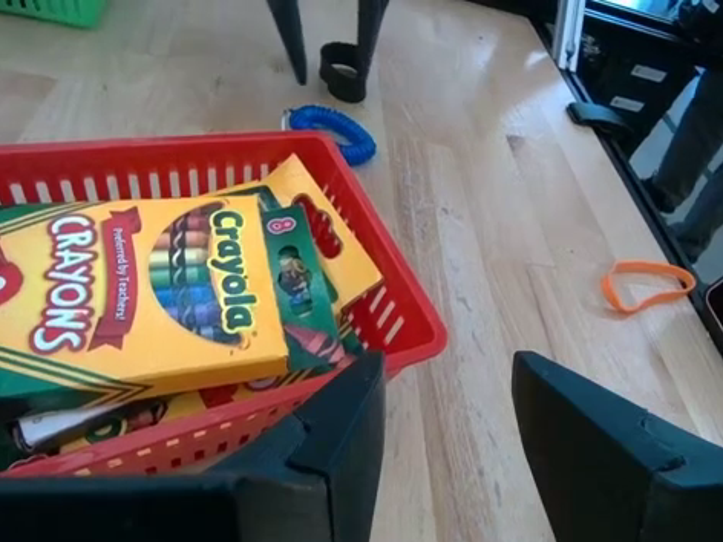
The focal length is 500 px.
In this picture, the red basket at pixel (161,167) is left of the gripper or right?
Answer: That's left.
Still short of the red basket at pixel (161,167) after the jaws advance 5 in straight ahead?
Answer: nope
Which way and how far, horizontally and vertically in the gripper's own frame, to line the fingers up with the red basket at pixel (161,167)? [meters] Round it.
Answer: You'd move 0.10 m left and 0.03 m up.
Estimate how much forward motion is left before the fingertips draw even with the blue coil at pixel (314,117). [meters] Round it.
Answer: Estimated 0.22 m.
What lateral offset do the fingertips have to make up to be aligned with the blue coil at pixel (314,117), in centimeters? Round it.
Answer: 7 cm left or so.
